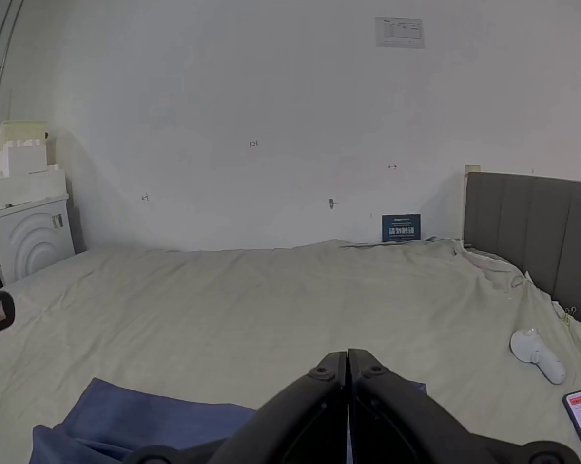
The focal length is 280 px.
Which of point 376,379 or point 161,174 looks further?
point 161,174

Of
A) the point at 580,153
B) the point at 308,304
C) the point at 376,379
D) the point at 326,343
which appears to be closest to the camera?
the point at 376,379

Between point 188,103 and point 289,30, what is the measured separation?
0.575 m

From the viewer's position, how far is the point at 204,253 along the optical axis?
3.901 feet

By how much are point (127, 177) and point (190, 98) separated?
548 millimetres

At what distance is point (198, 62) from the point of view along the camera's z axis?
1.165m

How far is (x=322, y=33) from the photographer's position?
40.67 inches

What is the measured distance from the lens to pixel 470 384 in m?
0.314

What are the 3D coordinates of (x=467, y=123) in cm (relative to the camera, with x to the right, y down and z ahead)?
(76.2, -49.6, 98.9)

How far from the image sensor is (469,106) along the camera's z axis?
97.0 cm

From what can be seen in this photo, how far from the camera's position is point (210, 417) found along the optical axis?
13.42 inches

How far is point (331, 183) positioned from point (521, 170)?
0.929 meters

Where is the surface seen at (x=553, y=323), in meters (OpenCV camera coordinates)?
(0.493, 0.183, 0.342)

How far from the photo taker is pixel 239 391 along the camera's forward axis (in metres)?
0.396

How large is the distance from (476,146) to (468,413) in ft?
3.744

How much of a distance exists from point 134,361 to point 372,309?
51.8 cm

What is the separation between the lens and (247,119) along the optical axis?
1184 millimetres

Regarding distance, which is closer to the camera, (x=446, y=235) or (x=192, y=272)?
(x=192, y=272)

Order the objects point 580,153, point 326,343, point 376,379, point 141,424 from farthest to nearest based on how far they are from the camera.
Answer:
point 580,153 → point 326,343 → point 141,424 → point 376,379

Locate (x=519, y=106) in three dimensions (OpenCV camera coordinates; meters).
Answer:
(1.045, -0.618, 0.902)

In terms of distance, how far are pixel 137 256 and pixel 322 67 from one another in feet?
3.886

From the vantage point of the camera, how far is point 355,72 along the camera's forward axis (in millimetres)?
1050
